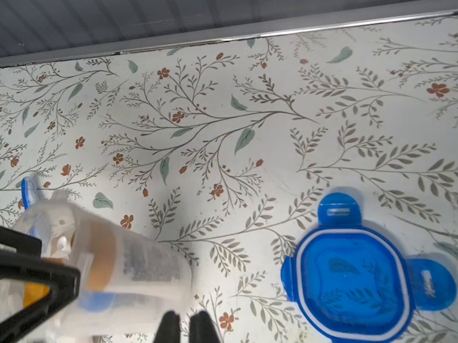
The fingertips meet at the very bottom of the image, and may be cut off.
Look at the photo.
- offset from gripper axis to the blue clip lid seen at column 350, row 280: 0.13 m right; 0.10 m down
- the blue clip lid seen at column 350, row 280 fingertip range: 0.20 m
